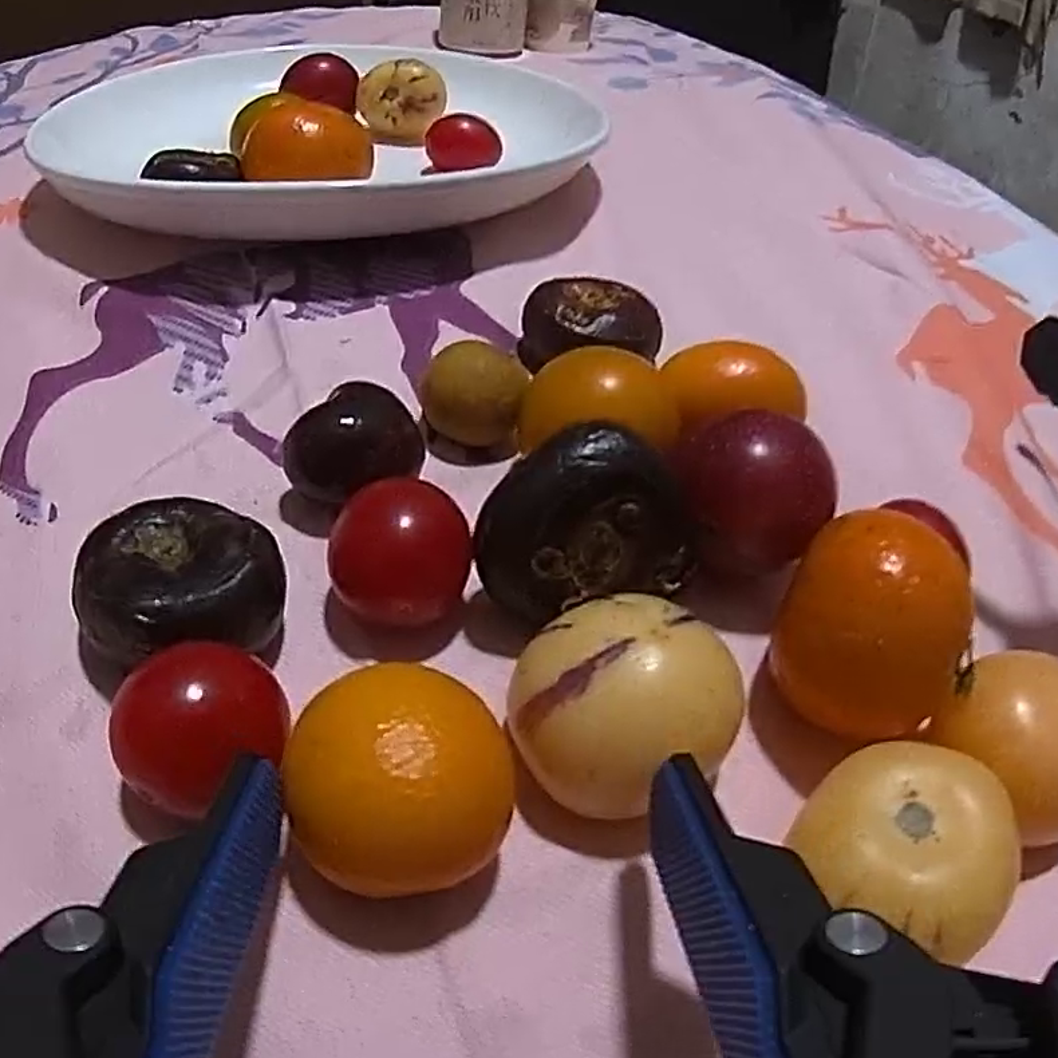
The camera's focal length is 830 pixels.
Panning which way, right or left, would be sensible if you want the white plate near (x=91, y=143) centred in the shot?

left

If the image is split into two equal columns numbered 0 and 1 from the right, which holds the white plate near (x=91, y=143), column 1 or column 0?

column 1

